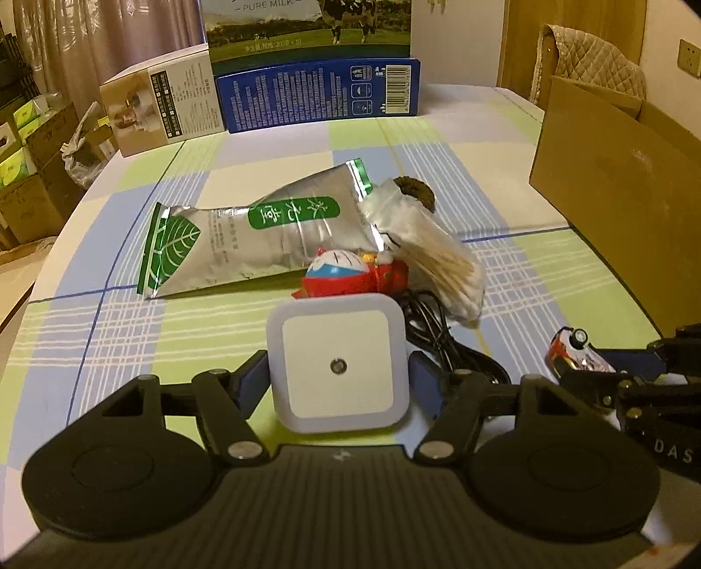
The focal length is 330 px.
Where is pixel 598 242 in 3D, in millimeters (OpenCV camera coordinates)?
(238, -33, 233)

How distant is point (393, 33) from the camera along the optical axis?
1.128 feet

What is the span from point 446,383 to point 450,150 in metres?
0.34

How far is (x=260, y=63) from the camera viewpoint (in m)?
0.36

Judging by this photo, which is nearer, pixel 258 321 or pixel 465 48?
pixel 258 321

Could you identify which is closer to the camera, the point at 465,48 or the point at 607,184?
the point at 607,184

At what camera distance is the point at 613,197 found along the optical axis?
7.89 inches

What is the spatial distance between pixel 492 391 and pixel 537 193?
302 millimetres

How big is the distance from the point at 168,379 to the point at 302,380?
10.9 cm

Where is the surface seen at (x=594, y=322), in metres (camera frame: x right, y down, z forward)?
(0.193, 0.034, 0.192)

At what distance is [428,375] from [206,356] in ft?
0.47

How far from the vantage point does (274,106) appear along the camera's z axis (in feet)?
1.32

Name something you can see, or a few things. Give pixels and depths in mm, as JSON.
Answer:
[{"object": "small round sensor", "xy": [336, 365], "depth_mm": 136}]

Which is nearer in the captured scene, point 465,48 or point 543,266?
point 543,266

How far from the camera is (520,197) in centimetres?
29.7

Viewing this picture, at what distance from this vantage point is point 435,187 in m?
0.31

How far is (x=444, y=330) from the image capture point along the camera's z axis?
7.30 inches

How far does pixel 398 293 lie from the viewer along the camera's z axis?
20.2cm
